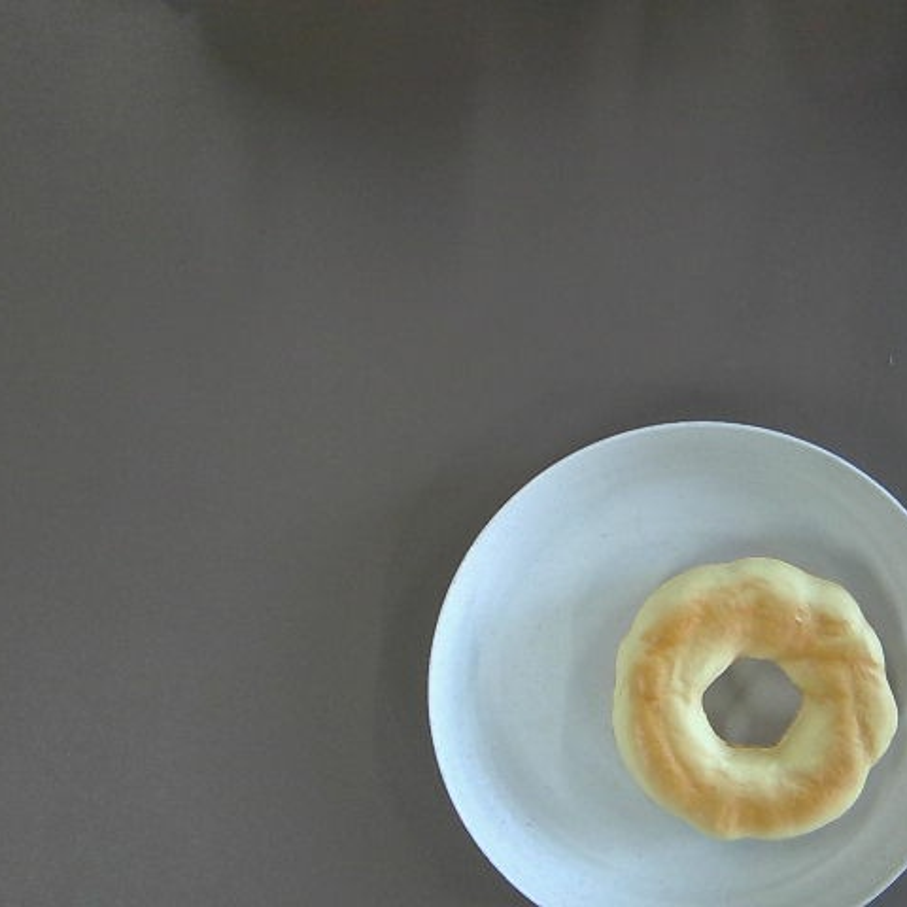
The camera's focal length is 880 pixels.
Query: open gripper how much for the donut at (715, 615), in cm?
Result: About 9.5 cm
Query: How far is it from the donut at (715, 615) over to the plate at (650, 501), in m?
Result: About 0.048 m
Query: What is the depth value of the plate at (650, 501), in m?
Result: About 0.325 m
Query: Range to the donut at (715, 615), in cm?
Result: About 30.2 cm
